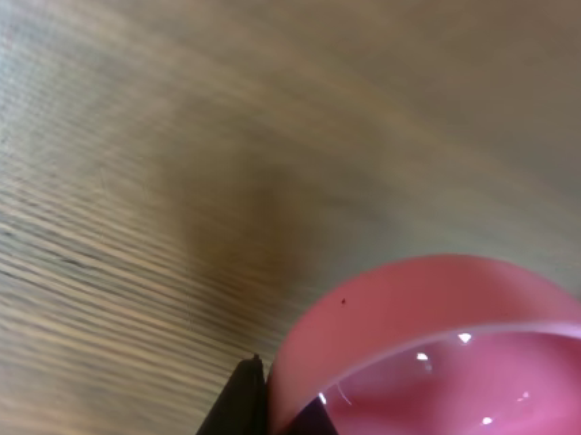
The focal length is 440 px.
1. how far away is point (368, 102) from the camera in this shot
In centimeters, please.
13.5 cm.
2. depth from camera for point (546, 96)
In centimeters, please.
15.8 cm.
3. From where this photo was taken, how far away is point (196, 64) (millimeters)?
116 mm.
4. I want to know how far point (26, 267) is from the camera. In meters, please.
0.109 m.
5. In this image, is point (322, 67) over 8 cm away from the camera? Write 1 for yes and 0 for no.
1
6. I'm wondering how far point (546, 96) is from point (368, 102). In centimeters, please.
7.1 cm.
